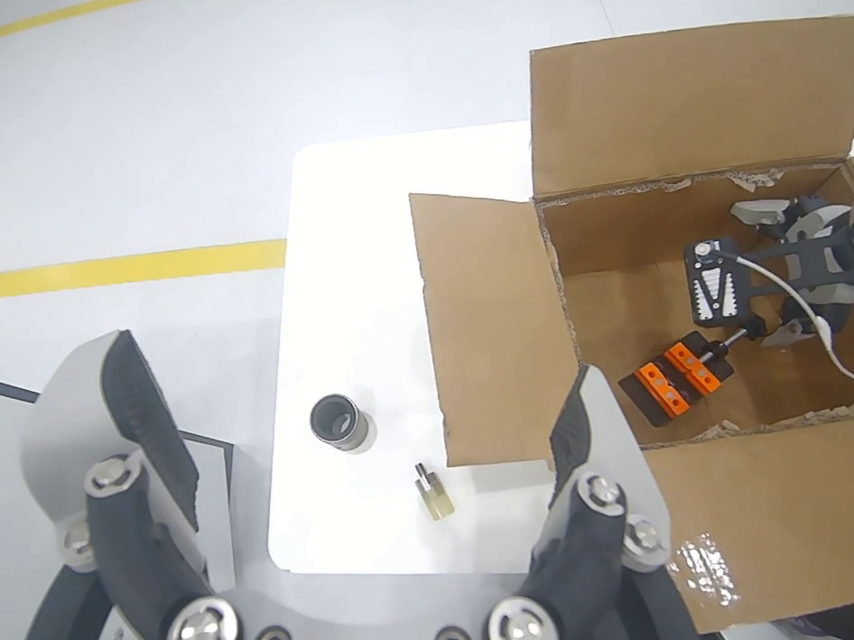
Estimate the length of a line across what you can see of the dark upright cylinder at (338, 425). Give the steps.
True size ~ 4.7 cm
Opposite edges: (324, 441), (356, 406)
Size in pixels = sqrt((356 - 324)**2 + (441 - 406)**2) = 47 px
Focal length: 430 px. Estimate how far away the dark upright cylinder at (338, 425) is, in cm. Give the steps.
Depth = focal length * true size / size in pixels = 430 * 4.7 / 47 = 43.0 cm
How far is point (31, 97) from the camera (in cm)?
171.6
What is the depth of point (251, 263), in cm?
131.7
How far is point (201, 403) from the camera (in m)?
1.190
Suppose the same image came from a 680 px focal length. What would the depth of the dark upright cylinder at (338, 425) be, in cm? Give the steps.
Depth = focal length * true size / size in pixels = 680 * 4.7 / 47 = 68.0 cm
